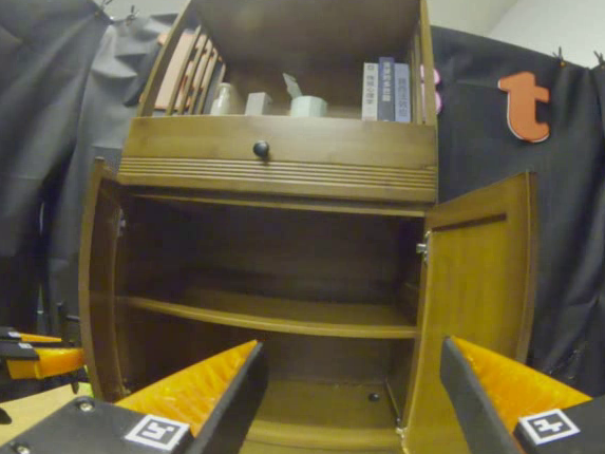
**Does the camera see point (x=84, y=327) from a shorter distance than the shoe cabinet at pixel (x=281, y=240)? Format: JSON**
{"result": true}

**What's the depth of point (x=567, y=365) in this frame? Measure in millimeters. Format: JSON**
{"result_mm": 766}

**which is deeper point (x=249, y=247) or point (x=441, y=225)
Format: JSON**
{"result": "point (x=249, y=247)"}

